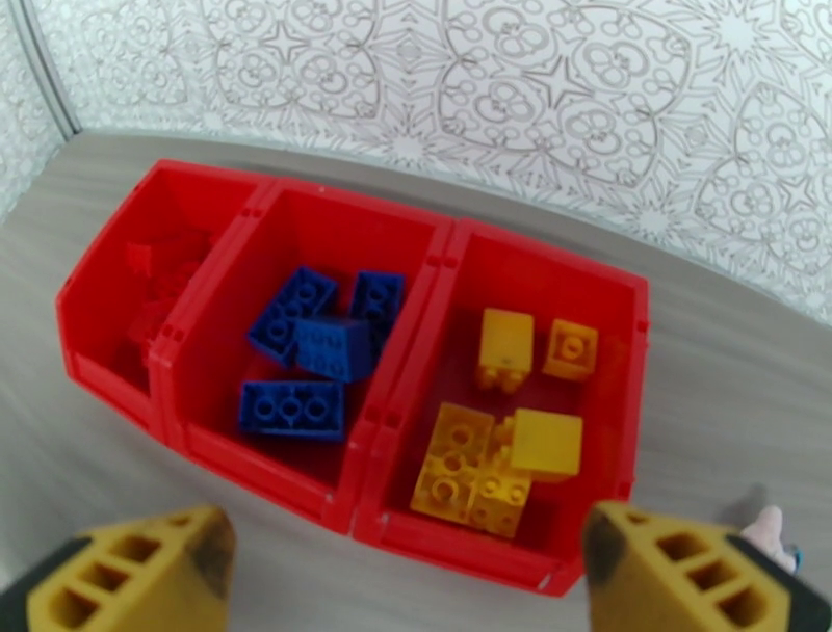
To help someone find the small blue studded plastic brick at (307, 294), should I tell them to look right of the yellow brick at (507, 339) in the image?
no
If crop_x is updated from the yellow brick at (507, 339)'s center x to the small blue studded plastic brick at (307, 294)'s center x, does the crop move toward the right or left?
left
